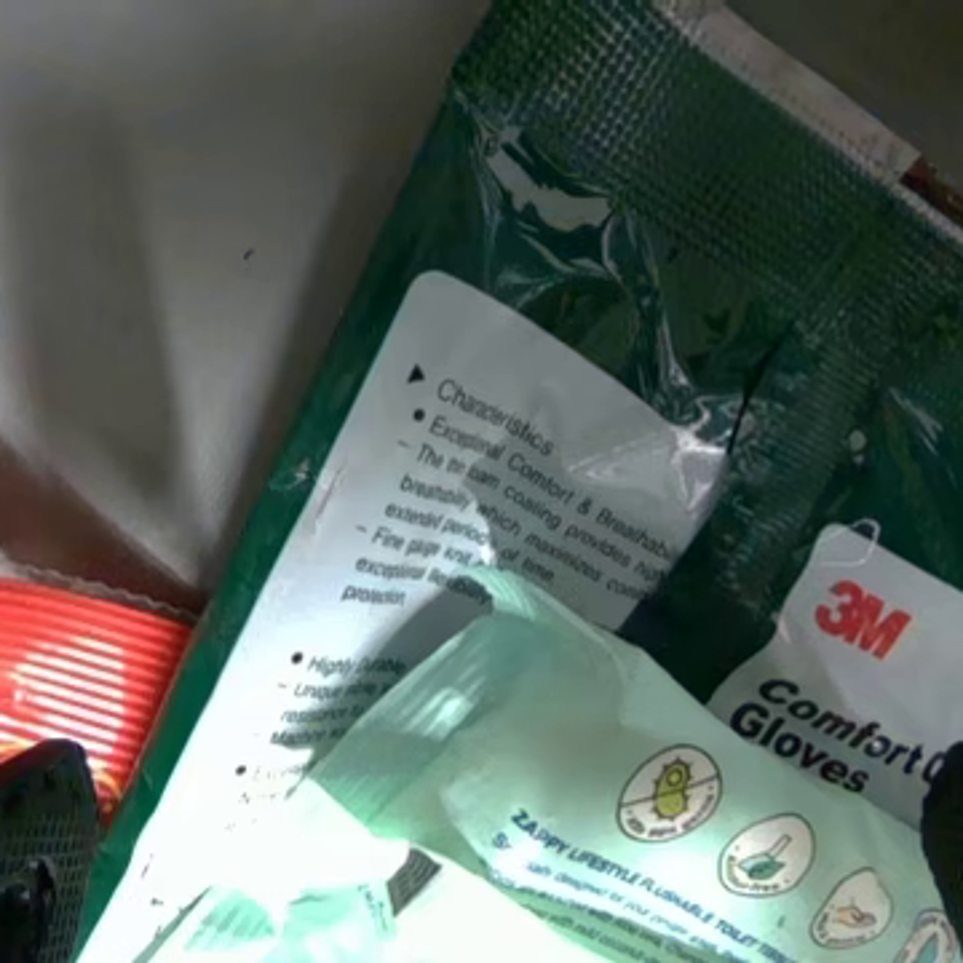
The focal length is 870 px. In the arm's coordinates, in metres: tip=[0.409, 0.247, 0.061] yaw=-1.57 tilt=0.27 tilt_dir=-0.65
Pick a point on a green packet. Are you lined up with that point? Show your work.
Green packet: at (541, 774)
Spot straight below the gripper: (494, 790)
Gap right in the image ≈ 0.005 m
Gap up in the image ≈ 0.003 m
Image right, in the arm's axes = (cos(yaw), sin(yaw)) = (cos(-1.57), sin(-1.57)) = (0.001, -1.000)
Image up, in the arm's axes = (-sin(yaw), cos(yaw)) = (1.000, 0.001)
Move = gap right × image right + gap up × image up = 0.005 × (0.001, -1.000) + 0.003 × (1.000, 0.001) = (0.003, -0.005) m
Goal = tip + move = (0.409, 0.247) + (0.003, -0.005) = (0.412, 0.242) m
Length of the move = √(0.003² + (-0.005)²) = 0.006 m
Lined up (within 0.02 m)? 0.006 < 0.02, so yes
